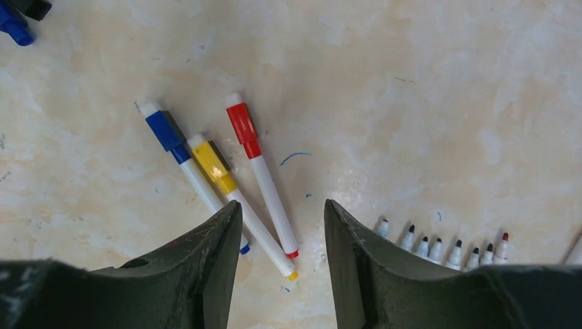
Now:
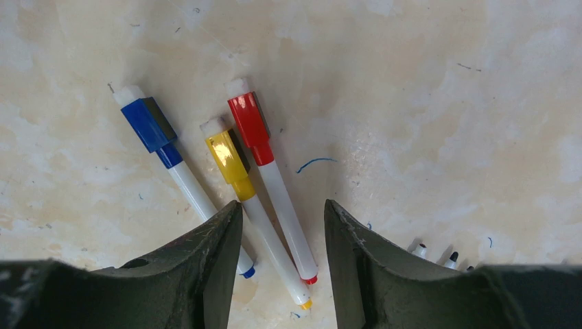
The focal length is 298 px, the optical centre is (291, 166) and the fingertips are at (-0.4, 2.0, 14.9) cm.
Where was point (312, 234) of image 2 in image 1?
[294, 215]
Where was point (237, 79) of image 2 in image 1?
[233, 93]
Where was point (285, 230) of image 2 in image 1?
[271, 212]
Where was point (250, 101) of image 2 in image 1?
[243, 109]
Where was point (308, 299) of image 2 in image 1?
[293, 271]
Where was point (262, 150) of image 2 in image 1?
[252, 146]
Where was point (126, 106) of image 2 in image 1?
[149, 116]
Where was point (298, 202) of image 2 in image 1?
[281, 189]
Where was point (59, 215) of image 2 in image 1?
[90, 209]
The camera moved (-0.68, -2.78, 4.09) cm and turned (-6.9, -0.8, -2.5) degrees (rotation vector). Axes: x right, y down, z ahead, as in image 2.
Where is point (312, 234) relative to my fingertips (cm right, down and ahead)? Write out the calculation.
In image 1: (294, 215)
Lens distortion: small
With the camera's turn undone = (294, 215) rotated by (6.9, 0.8, 2.5) degrees = (297, 179)
Parallax in y = 179 − 234 = -55 px
Pixels from centre = 179 − 166 = 13 px
Depth = (focal length × move down − pixels from centre × move ahead) ÷ parallax = (298 × (-2.78) − 13 × 4.09) ÷ (-55) = (-828.44 − 53.17) ÷ (-55) = -881.61 ÷ (-55) = 16.0 cm
Right of the camera = (x − centre x) × depth ÷ focal length = (312 − 291) × 16.0 ÷ 298 = 1.1 cm
Down from the camera = (y − centre y) × depth ÷ focal length = (234 − 166) × 16.0 ÷ 298 = 3.7 cm
From the fingertips = (right, down, depth) − fingertips = (1.1, 3.7, 16.0) − (-0.4, 2.0, 14.9) = (1.5, 1.7, 1.1) cm
Would closing now pinch that exact spot? no
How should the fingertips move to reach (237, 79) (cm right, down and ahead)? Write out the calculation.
In image 1: (233, 93)
Lens distortion: small
With the camera's turn undone = (233, 93) rotated by (6.9, 0.8, 2.5) degrees = (239, 51)
Parallax in y = 51 − 79 = -28 px
Pixels from centre = 51 − 166 = -115 px
Depth = (focal length × move down − pixels from centre × move ahead) ÷ parallax = (298 × (-2.78) − (-115) × 4.09) ÷ (-28) = (-828.44 − (-470.35)) ÷ (-28) = -358.09 ÷ (-28) = 12.8 cm
Right of the camera = (x − centre x) × depth ÷ focal length = (237 − 291) × 12.8 ÷ 298 = -2.3 cm
Down from the camera = (y − centre y) × depth ÷ focal length = (79 − 166) × 12.8 ÷ 298 = -3.7 cm
From the fingertips = (right, down, depth) − fingertips = (-2.3, -3.7, 12.8) − (-0.4, 2.0, 14.9) = (-1.9, -5.7, -2.1) cm
Would closing now pinch that exact spot? no
